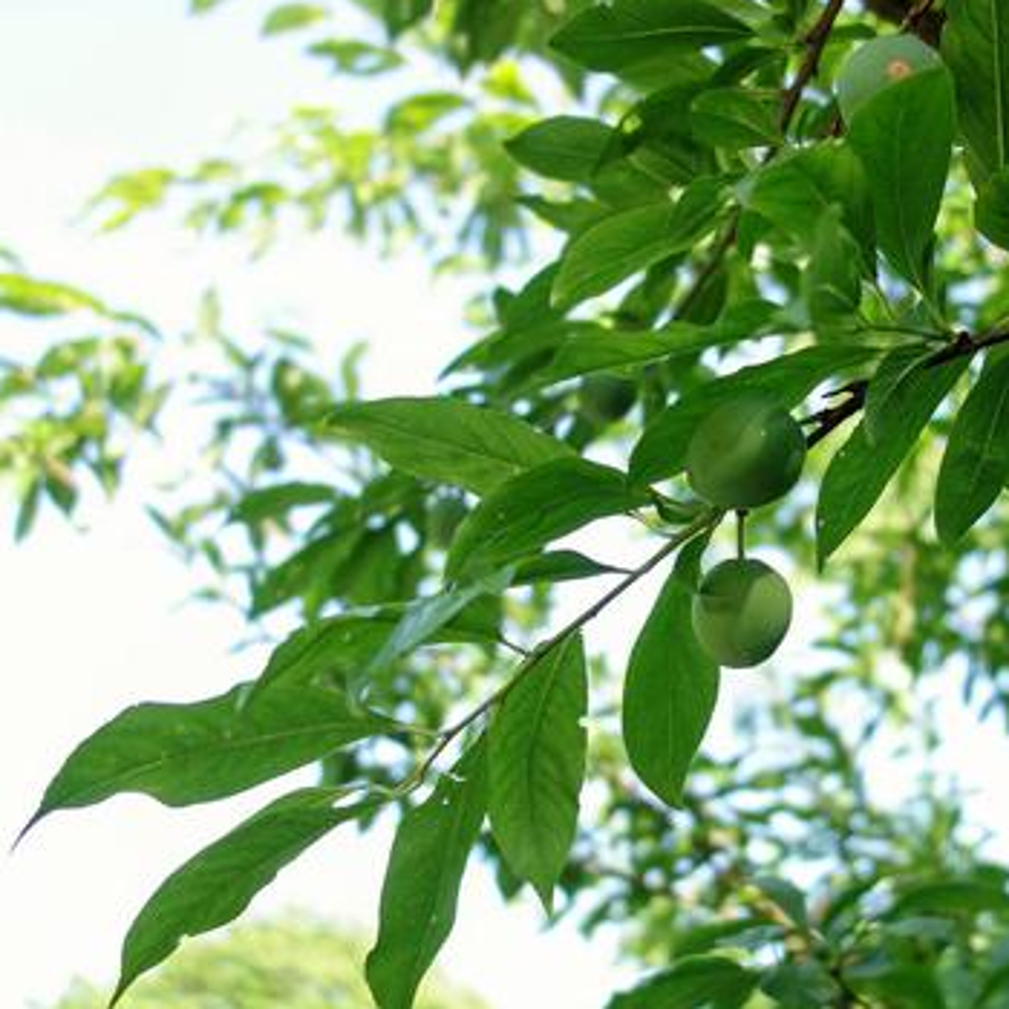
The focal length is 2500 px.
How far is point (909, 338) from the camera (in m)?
0.610
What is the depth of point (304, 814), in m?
0.656
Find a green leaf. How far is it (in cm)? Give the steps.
Location: (206, 748)
Opposite edges: (47, 785), (376, 716)
Apparent span = sqrt((376 - 47)^2 + (785 - 716)^2) = 336 px
Physical span ≈ 8.9 cm
Distance from the camera = focal length * physical span / apparent span = 2500 * 8.9 / 336 = 66.2 cm
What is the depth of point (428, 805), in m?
0.660
